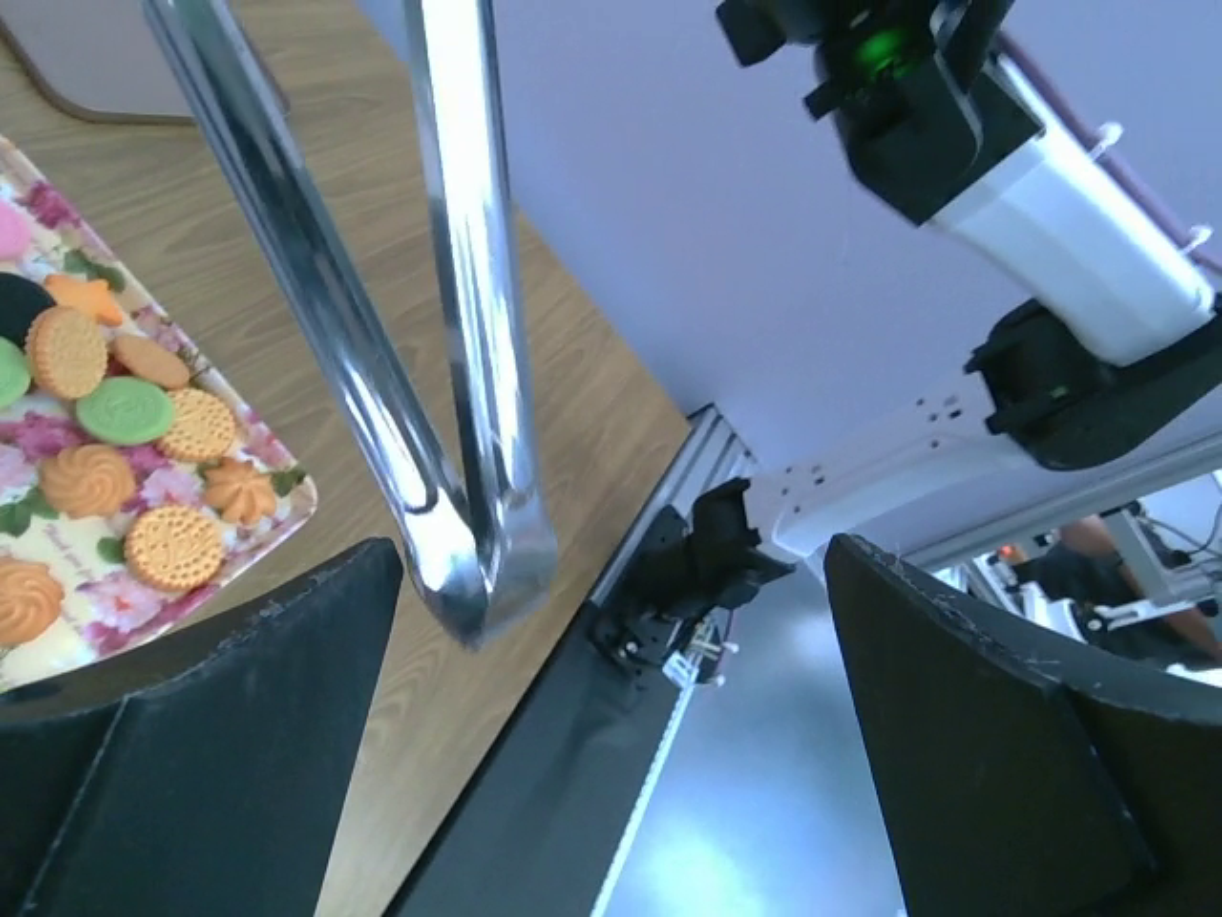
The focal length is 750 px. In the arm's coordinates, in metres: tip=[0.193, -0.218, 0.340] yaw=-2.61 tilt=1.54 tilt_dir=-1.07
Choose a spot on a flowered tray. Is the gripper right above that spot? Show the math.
Flowered tray: at (111, 616)
Where the gripper would land: (131, 822)
Offset right in the image ~ -0.043 m
Offset up in the image ~ 0.090 m
Image right, in the arm's axes = (cos(yaw), sin(yaw)) = (cos(-2.61), sin(-2.61)) = (-0.862, -0.507)
Image up, in the arm's axes = (-sin(yaw), cos(yaw)) = (0.507, -0.862)
Move = offset right * image right + offset up * image up = -0.043 * (-0.862, -0.507) + 0.090 * (0.507, -0.862) = (0.083, -0.056) m
New position = tip + move = (0.193, -0.218) + (0.083, -0.056) = (0.276, -0.274) m
Length of the move = sqrt(0.083**2 + (-0.056)**2) = 0.100 m
Lined up (within 0.02 m)? 0.100 >= 0.02, so no
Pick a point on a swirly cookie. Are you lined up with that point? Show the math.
Swirly cookie: at (239, 491)
Where the gripper would land: (131, 822)
Offset right in the image ~ -0.009 m (measured in the arm's xy plane; from this camera angle, the point appears right of the landing spot)
Offset up in the image ~ 0.177 m
Image right, in the arm's axes = (cos(yaw), sin(yaw)) = (cos(-2.61), sin(-2.61)) = (-0.862, -0.507)
Image up, in the arm's axes = (-sin(yaw), cos(yaw)) = (0.507, -0.862)
Move = offset right * image right + offset up * image up = -0.009 * (-0.862, -0.507) + 0.177 * (0.507, -0.862) = (0.097, -0.148) m
New position = tip + move = (0.193, -0.218) + (0.097, -0.148) = (0.290, -0.366) m
Length of the move = sqrt(0.097**2 + (-0.148)**2) = 0.177 m
Lined up (within 0.02 m)? 0.177 >= 0.02, so no
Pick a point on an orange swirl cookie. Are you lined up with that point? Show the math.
Orange swirl cookie: at (83, 478)
Where the gripper would land: (131, 822)
Offset right in the image ~ -0.082 m
Offset up in the image ~ 0.149 m
Image right, in the arm's axes = (cos(yaw), sin(yaw)) = (cos(-2.61), sin(-2.61)) = (-0.862, -0.507)
Image up, in the arm's axes = (-sin(yaw), cos(yaw)) = (0.507, -0.862)
Move = offset right * image right + offset up * image up = -0.082 * (-0.862, -0.507) + 0.149 * (0.507, -0.862) = (0.146, -0.087) m
New position = tip + move = (0.193, -0.218) + (0.146, -0.087) = (0.339, -0.305) m
Length of the move = sqrt(0.146**2 + (-0.087)**2) = 0.170 m
Lined up (within 0.02 m)? 0.170 >= 0.02, so no
